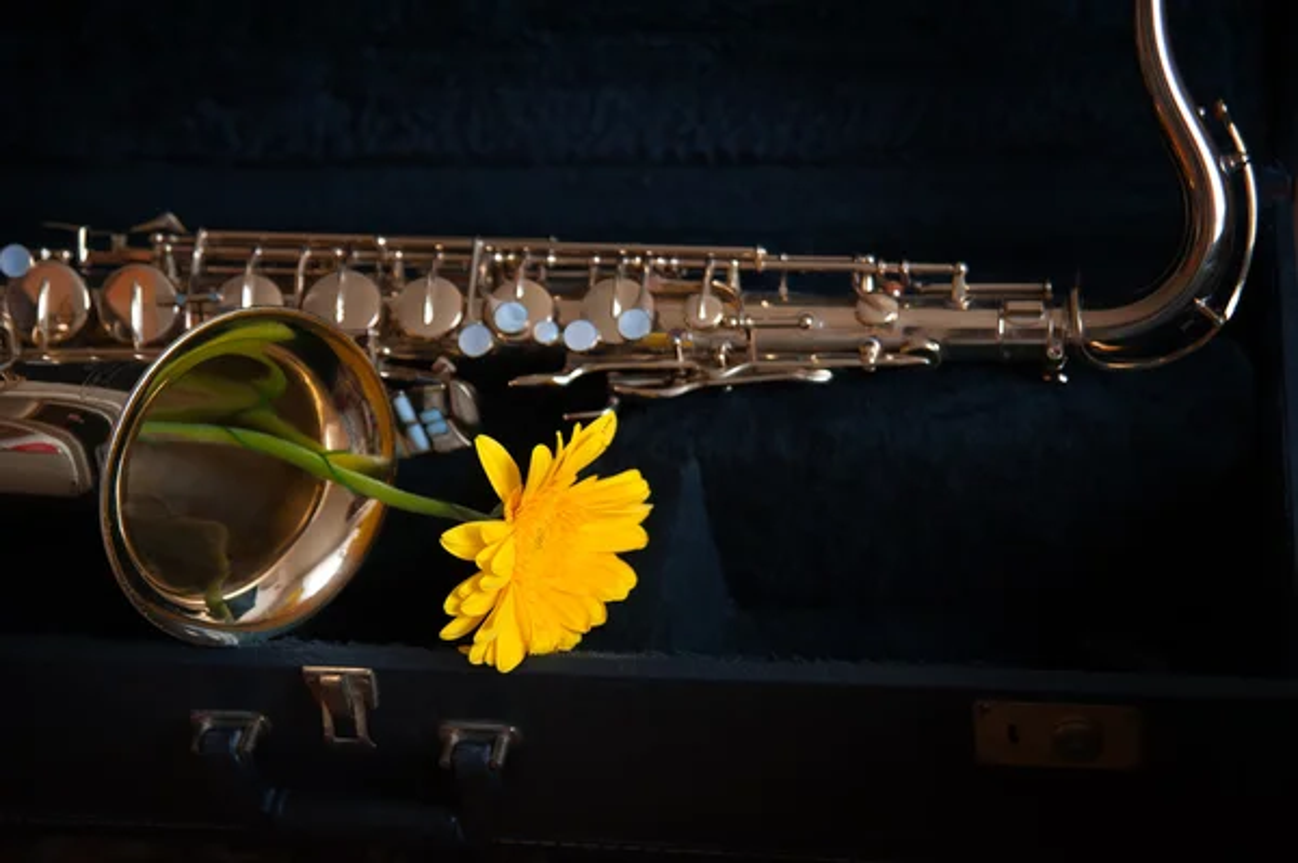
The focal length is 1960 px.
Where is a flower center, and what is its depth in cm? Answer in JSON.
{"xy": [541, 537], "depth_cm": 77.3}
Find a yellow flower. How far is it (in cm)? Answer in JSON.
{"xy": [546, 550], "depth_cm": 77.3}
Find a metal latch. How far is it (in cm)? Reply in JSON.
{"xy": [1056, 736], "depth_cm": 72.7}
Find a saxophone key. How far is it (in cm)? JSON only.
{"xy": [139, 306], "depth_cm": 94.3}
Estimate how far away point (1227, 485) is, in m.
0.917
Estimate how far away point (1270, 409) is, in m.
0.901
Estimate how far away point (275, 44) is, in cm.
98.9
